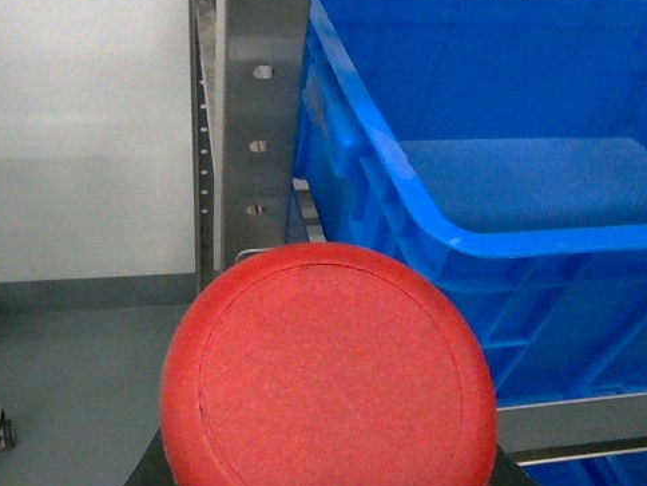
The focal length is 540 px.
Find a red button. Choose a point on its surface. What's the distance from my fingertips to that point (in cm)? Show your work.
Where the fingertips would meet: at (300, 362), depth ≈ 10.0 cm
Red button: at (329, 402), depth ≈ 5.7 cm
Forward = object depth - fingertip depth = 5.7 - 10.0 = -4.3 cm
Right of the fingertips ≈ -0.1 cm
Down from the fingertips ≈ -0.5 cm
Total distance = √(forward² + right² + down²) = √((-4.3)² + (-0.1)² + (-0.5)²) = 4.3 cm
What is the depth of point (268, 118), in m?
0.338
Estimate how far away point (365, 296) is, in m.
0.063
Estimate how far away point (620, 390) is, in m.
0.365
